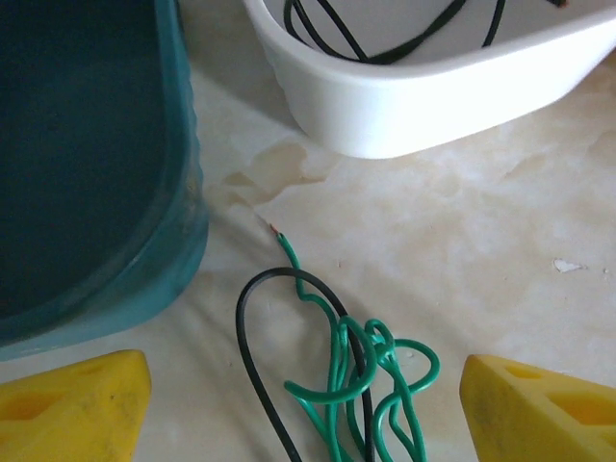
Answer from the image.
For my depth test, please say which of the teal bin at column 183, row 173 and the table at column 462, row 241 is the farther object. table
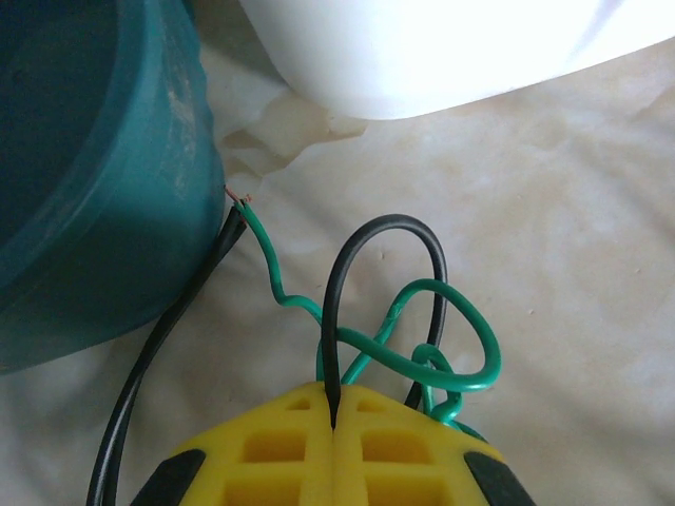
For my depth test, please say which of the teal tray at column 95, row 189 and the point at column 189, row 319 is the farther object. point at column 189, row 319
